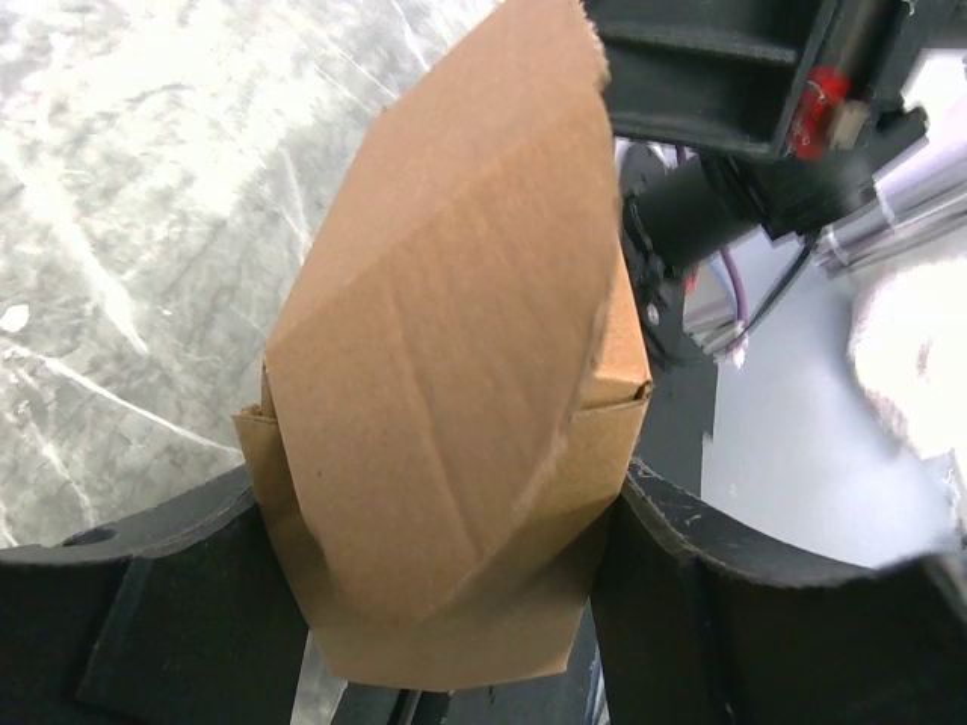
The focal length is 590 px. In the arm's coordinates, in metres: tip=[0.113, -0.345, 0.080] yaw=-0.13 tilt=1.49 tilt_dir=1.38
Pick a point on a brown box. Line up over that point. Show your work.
Brown box: at (438, 438)
Spot straight below the gripper: (341, 508)
Offset right in the picture ≈ -0.034 m, ignoring height (the point only appears right of the landing spot because of the viewpoint)
Offset up in the picture ≈ -0.030 m, ignoring height (the point only appears above the landing spot because of the viewpoint)
Picture right, in the arm's axes = (cos(yaw), sin(yaw)) = (cos(-0.13), sin(-0.13)) = (0.992, -0.130)
Picture up, in the arm's axes = (-sin(yaw), cos(yaw)) = (0.130, 0.992)
Move = offset right × picture right + offset up × picture up = -0.034 × (0.992, -0.130) + (-0.030) × (0.130, 0.992) = (-0.038, -0.025) m
Target = tip + move = (0.113, -0.345) + (-0.038, -0.025) = (0.075, -0.370) m
Distance to move = √((-0.038)² + (-0.025)²) = 0.045 m
Lined up before moving (within 0.02 m)? 0.045 ≥ 0.02, so no
